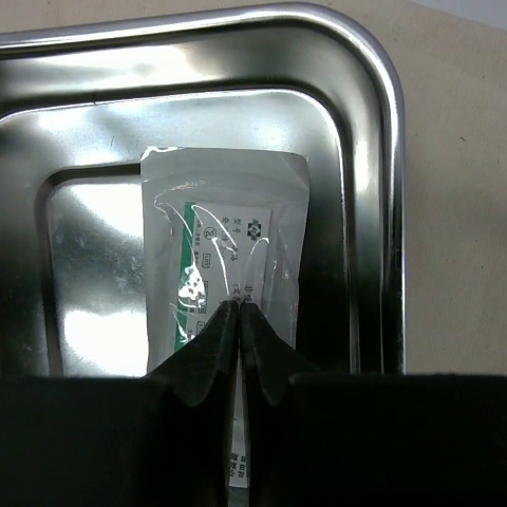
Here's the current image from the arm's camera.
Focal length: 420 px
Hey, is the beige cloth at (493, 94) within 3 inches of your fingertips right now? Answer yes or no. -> No
